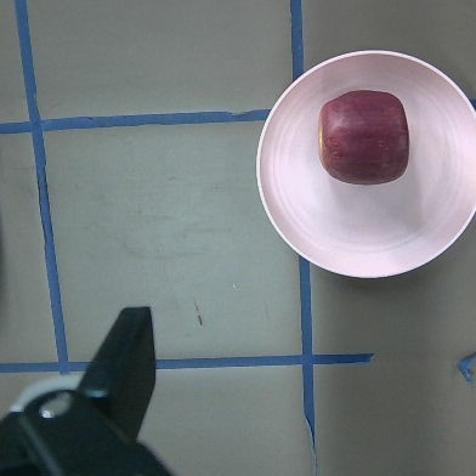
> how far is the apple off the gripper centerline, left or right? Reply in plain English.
4.3 centimetres right to line up with the apple.
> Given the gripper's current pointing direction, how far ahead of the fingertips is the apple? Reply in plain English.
About 28.2 centimetres.
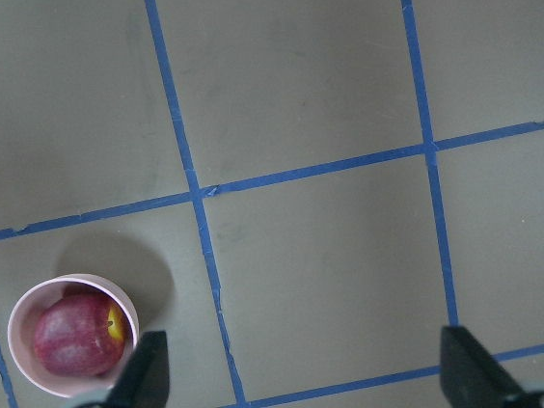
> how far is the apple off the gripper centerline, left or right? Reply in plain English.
18.7 centimetres left to line up with the apple.
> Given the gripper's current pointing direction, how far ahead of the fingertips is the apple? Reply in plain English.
About 24.0 centimetres.
